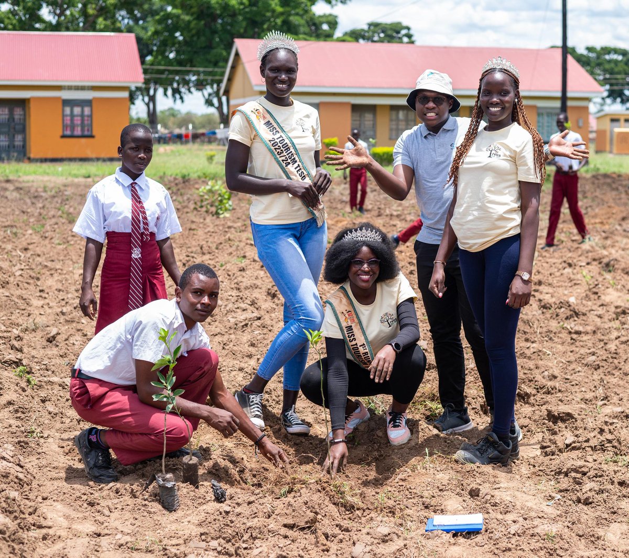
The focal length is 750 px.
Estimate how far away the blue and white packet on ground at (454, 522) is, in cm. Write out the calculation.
Endpoints: (426, 524), (483, 522)
True span ≈ 25.8 cm
Span in the image = √((483 - 426)² + (524 - 522)²) = 57 px
Depth = focal length × true span / span in the image = 750 × 25.8 / 57 = 339.5 cm
